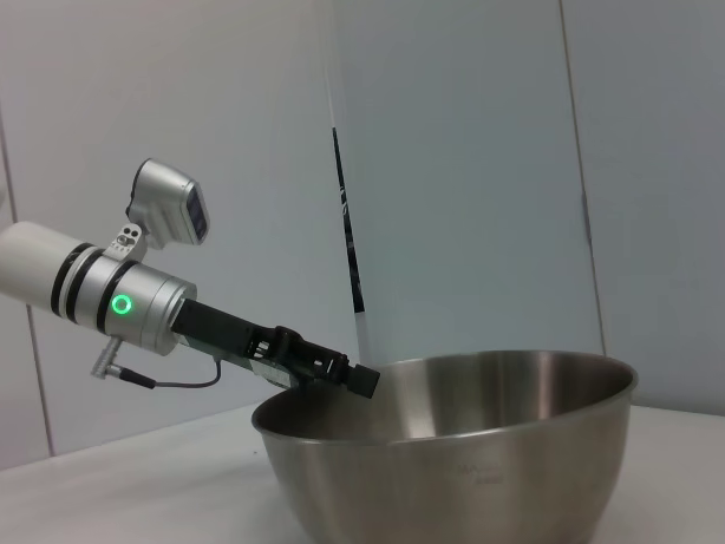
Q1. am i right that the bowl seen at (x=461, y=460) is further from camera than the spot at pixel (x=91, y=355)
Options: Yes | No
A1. No

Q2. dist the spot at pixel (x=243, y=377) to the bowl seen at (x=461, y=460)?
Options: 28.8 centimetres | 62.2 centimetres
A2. 62.2 centimetres

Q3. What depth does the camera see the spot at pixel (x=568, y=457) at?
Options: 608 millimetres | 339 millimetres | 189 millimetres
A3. 339 millimetres

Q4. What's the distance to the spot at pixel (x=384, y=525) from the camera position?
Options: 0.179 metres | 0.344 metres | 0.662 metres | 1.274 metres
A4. 0.344 metres

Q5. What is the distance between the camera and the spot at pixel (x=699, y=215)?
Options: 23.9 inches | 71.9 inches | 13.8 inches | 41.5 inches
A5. 23.9 inches

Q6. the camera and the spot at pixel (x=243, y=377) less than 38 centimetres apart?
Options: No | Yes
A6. No

